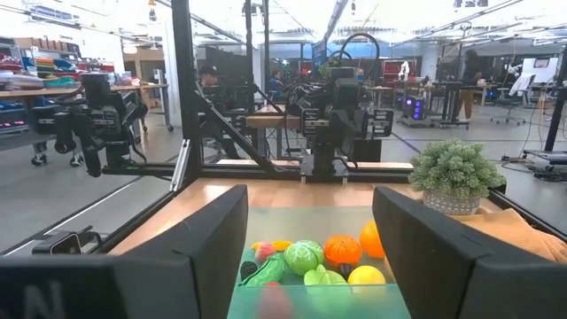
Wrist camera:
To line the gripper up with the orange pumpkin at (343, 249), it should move 2.9in to the right and 8.0in down.
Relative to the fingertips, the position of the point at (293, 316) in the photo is lower.
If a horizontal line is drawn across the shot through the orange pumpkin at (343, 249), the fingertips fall above it.
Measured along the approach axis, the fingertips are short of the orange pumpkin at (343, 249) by 9.1in.
